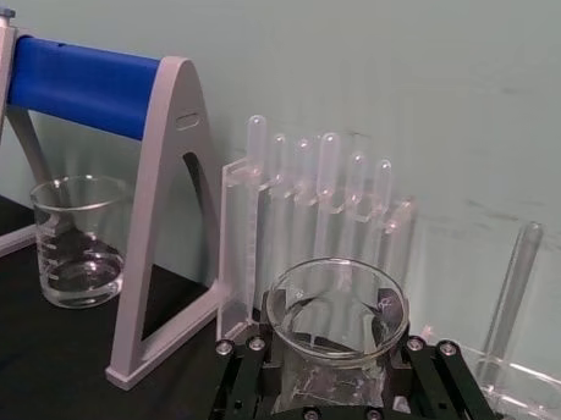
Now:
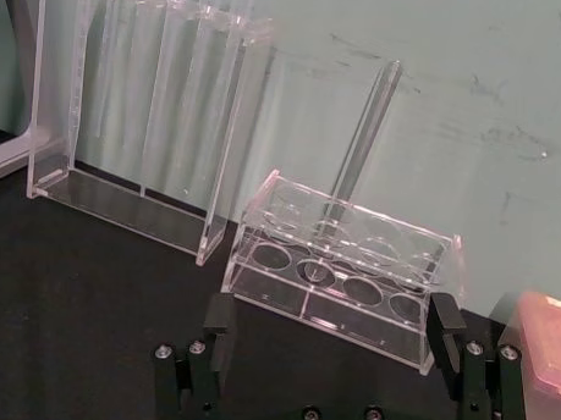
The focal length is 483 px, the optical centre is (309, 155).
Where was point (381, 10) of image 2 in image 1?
[513, 177]
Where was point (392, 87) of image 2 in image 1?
[535, 246]
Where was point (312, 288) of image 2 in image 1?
out of view
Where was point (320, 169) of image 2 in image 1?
[472, 322]
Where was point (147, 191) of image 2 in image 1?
[316, 338]
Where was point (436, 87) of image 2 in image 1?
out of view
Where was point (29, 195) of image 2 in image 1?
[219, 351]
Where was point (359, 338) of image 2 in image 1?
out of view
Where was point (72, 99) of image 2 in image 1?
[248, 270]
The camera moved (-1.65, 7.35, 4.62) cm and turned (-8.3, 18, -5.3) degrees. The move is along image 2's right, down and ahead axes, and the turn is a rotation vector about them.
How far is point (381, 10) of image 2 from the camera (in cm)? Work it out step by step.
In image 1: (513, 177)
Lens distortion: small
With the camera's turn undone = (513, 177) rotated by (8.3, -18, 5.3) degrees = (351, 118)
Shift in y = 118 - 10 = 108 px
Pixels from centre = 118 - 155 = -37 px
Depth = (focal length * move down - pixels from centre * move ahead) / shift = (483 * 7.35 - (-37) * 4.62) / 108 = (3550.05 - (-170.94)) / 108 = 3720.99 / 108 = 34.5 cm
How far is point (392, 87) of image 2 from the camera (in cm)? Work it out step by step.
In image 1: (535, 246)
Lens distortion: small
With the camera's turn undone = (535, 246) rotated by (8.3, -18, 5.3) degrees = (362, 182)
Shift in y = 182 - 87 = 95 px
Pixels from centre = 182 - 155 = 27 px
Depth = (focal length * move down - pixels from centre * move ahead) / shift = (483 * 7.35 - 27 * 4.62) / 95 = (3550.05 - 124.74) / 95 = 3425.31 / 95 = 36.1 cm
